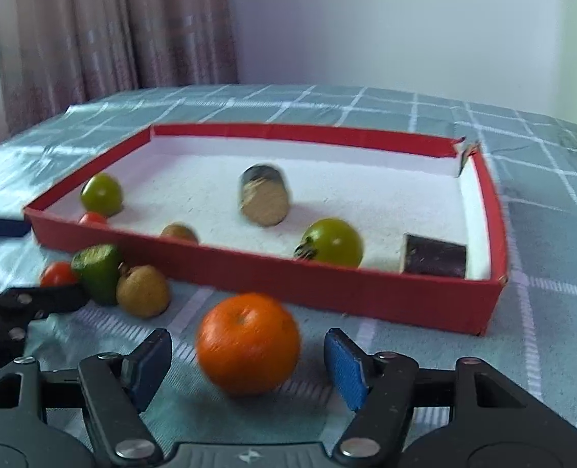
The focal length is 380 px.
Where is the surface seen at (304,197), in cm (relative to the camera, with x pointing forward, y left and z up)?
(29.4, -1.3, 2.8)

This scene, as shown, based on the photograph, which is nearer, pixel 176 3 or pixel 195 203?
pixel 195 203

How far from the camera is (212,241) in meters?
0.249

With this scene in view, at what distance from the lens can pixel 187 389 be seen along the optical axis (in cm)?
15.1

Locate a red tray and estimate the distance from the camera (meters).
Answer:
(354,286), 0.174 meters

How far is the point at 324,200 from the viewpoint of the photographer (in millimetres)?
289

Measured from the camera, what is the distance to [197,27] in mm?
1219

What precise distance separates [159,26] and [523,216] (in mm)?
1152

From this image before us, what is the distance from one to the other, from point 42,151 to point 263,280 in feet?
1.507

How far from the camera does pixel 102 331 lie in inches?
7.17

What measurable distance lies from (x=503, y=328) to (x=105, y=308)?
22.0cm

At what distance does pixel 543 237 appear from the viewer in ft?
0.790

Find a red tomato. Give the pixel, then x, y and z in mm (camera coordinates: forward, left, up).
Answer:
(58, 273), at (194, 134, -22)

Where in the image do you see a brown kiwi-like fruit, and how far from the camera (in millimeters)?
(143,290), 182 millimeters

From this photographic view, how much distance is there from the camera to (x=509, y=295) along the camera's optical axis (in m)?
0.195

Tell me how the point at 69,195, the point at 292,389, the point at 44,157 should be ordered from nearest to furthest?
1. the point at 292,389
2. the point at 69,195
3. the point at 44,157

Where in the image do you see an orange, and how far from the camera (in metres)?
[248,343], 0.125 metres

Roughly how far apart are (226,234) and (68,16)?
98.9 cm

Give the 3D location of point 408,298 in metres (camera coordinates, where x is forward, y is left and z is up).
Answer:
(0.170, -0.056, -0.029)

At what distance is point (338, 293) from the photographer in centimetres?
18.0

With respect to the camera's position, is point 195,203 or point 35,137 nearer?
point 195,203
